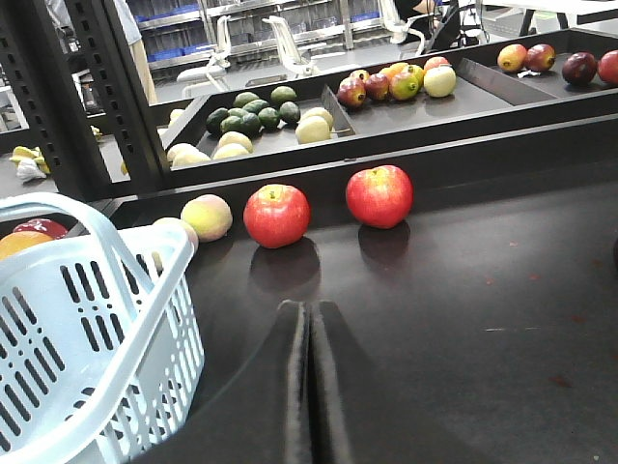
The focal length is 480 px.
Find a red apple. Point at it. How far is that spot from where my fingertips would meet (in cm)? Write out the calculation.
Where the fingertips would meet: pixel (307, 337), depth ≈ 12.0 cm
Red apple: pixel (379, 192), depth ≈ 67.0 cm
Ahead = object depth - fingertip depth = 67.0 - 12.0 = 55.0 cm
Right of the fingertips ≈ 10.2 cm
Down from the fingertips ≈ -6.6 cm
Total distance = sqrt(ahead^2 + right^2 + down^2) = sqrt(55.0^2 + 10.2^2 + (-6.6)^2) = 56.3 cm
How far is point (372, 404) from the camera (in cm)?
7.3
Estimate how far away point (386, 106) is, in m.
1.320
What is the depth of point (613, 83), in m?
1.092
